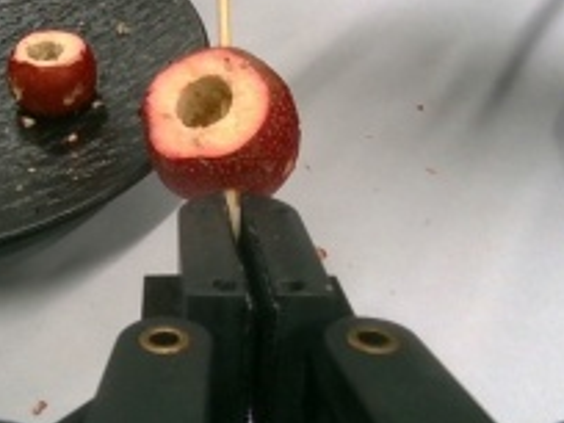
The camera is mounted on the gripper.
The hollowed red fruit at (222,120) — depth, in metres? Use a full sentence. The hollowed red fruit at (222,120) is at a depth of 0.09 metres.
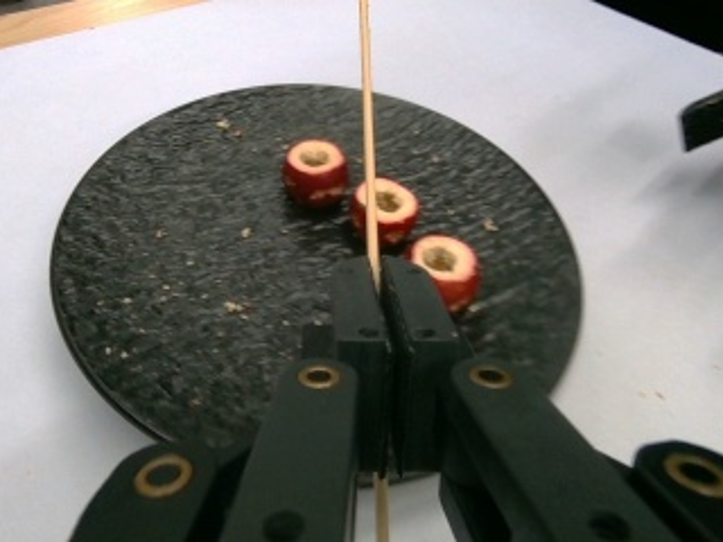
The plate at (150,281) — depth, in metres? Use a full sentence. The plate at (150,281) is at a depth of 0.18 metres.
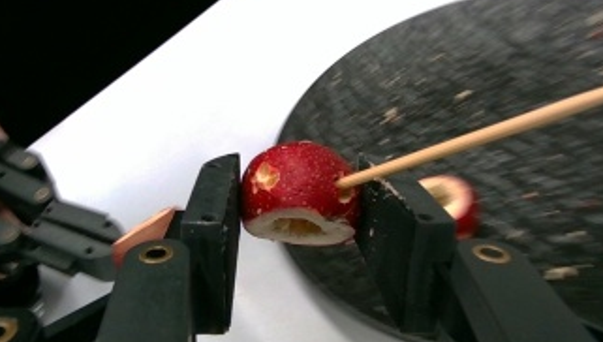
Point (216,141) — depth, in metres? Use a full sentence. Point (216,141) is at a depth of 0.31 metres.
